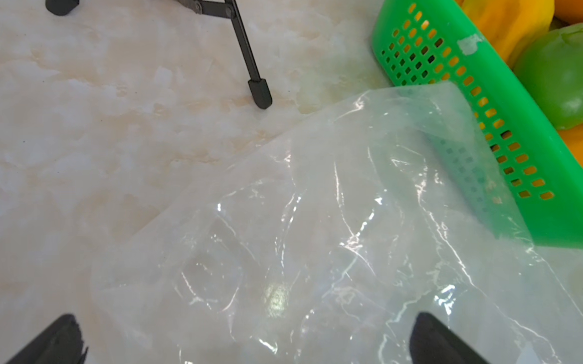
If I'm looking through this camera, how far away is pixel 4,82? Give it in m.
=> 0.193 m.
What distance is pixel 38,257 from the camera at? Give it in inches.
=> 6.9 in.
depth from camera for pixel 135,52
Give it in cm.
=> 22.7 cm.
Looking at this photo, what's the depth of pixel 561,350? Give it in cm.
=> 26.1 cm.
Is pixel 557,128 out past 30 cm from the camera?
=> No.
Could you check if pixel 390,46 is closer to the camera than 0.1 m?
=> No.
